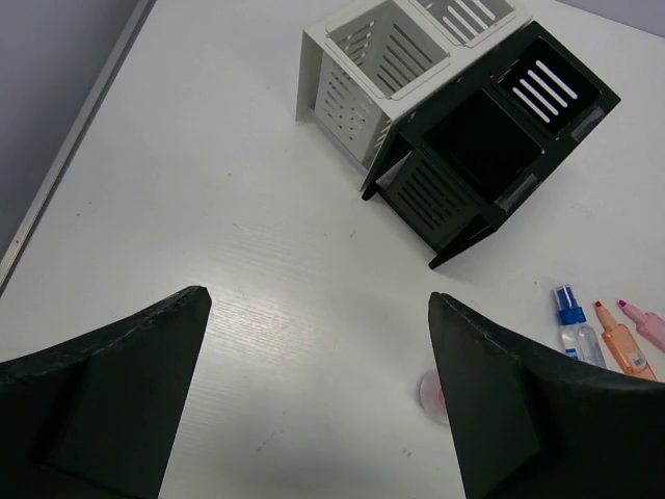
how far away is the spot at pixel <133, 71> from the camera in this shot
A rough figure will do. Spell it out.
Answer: Seventeen inches.
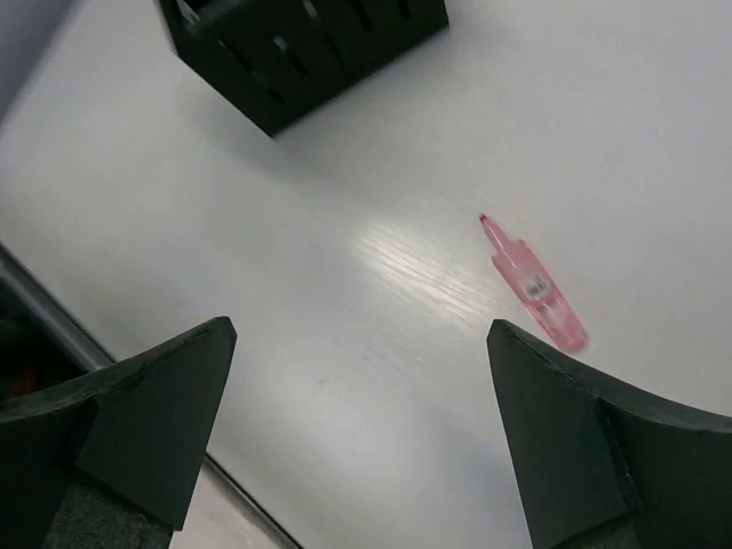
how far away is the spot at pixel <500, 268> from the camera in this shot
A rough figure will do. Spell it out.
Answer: Thirteen inches.
